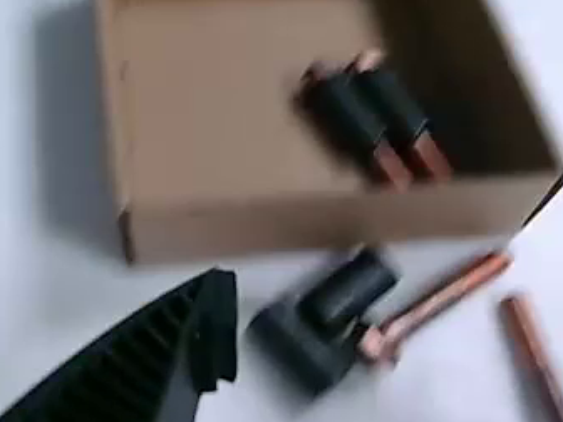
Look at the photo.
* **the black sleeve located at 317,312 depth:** 0.265 metres.
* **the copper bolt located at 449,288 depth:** 0.290 metres.
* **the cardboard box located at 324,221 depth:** 0.270 metres.
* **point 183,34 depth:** 0.352 metres.
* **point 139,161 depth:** 0.313 metres.
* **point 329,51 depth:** 0.355 metres.
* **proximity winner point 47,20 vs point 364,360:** Point 364,360.
